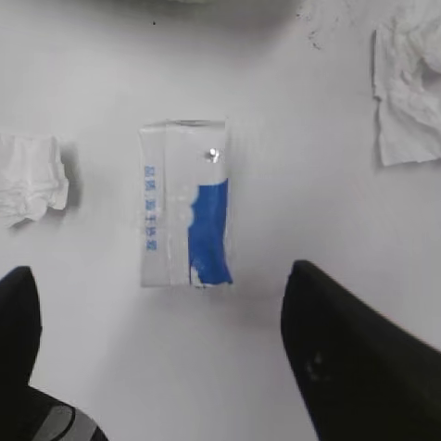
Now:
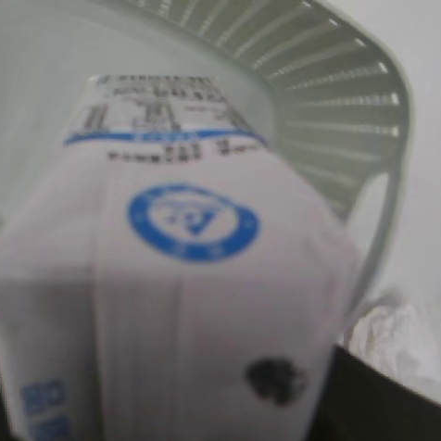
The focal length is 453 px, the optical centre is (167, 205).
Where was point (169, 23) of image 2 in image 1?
out of view
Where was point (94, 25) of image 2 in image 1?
out of view
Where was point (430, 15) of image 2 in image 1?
out of view
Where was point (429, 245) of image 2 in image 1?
out of view
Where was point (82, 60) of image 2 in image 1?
out of view
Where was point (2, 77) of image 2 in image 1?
out of view
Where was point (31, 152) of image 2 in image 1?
out of view
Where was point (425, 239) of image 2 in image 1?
out of view
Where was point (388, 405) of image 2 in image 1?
on the gripper
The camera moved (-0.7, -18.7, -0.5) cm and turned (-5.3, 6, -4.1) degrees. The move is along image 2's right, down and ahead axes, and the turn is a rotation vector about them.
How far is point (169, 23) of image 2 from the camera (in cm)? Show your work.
Match in image 1: out of view, so can't triangulate
Depth ≈ 21.2 cm
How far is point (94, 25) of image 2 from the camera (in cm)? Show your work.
Match in image 1: out of view, so can't triangulate
Depth ≈ 21.7 cm
